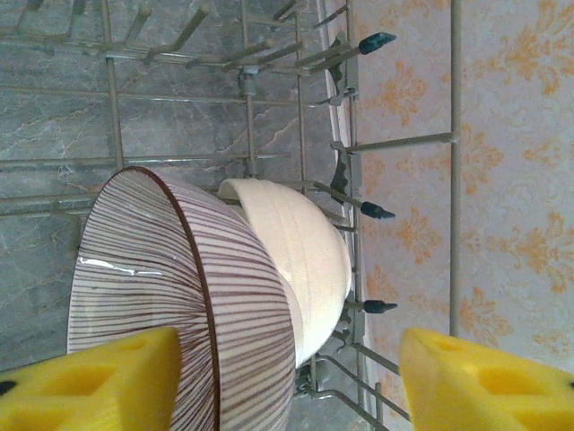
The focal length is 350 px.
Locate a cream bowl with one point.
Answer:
(296, 251)

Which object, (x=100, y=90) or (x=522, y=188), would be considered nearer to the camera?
(x=100, y=90)

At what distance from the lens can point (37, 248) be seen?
0.742 ft

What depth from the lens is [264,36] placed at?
0.979 feet

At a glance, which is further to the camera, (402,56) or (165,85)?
(402,56)

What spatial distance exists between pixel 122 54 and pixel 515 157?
29.6 centimetres

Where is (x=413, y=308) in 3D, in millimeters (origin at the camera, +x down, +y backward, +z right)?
(104, -380, 133)

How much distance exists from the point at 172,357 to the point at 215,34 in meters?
0.26

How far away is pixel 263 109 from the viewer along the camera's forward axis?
0.30 metres

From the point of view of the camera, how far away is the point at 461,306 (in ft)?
1.07

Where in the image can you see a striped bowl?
(152, 260)

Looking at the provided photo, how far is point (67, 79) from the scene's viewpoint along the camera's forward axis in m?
0.23

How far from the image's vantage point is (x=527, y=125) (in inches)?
9.84

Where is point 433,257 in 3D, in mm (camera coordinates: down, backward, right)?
(44, -344, 141)

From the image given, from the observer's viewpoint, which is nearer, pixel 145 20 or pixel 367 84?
pixel 145 20

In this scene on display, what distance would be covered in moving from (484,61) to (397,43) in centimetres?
9.2

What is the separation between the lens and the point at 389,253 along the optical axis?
39.5cm

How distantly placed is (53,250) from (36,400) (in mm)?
207

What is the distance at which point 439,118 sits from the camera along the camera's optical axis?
12.17 inches
